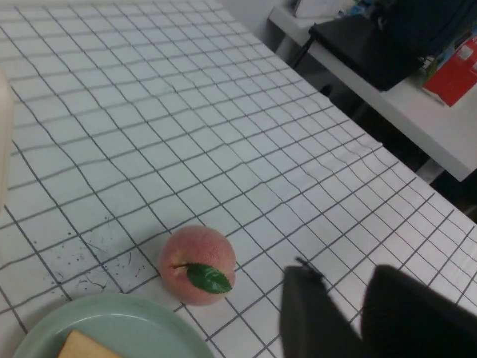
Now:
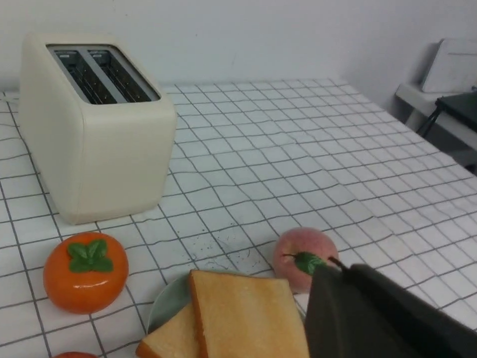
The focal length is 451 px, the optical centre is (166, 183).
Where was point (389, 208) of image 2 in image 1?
[276, 169]
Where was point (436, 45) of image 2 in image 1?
out of view
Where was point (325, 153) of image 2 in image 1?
[207, 103]
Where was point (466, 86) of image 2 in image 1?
[334, 10]
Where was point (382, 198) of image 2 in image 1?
[267, 157]
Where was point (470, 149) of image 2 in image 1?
[337, 80]
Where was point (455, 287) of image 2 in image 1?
[344, 257]
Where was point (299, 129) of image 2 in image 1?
[177, 71]
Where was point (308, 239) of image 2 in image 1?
[202, 246]
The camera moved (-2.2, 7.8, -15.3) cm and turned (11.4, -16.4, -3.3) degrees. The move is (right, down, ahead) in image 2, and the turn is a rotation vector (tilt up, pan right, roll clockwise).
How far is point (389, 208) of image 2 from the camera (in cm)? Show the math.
In image 1: (276, 169)
Lens distortion: small
Without the rotation = (276, 169) rotated by (-11.4, 16.4, 3.3) degrees = (429, 275)
Disparity in y = 275 − 208 = 67 px
Pixels from centre = 275 − 183 = 92 px
Depth = (focal length × move down − pixels from centre × move ahead) / disparity = (451 × 7.8 − 92 × (-15.3)) / 67 = (3517.8 − (-1407.6)) / 67 = 4925.4 / 67 = 73.5 cm
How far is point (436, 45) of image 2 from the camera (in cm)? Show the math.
In image 1: out of view, so can't triangulate
Depth by eye ≈ 123.8 cm
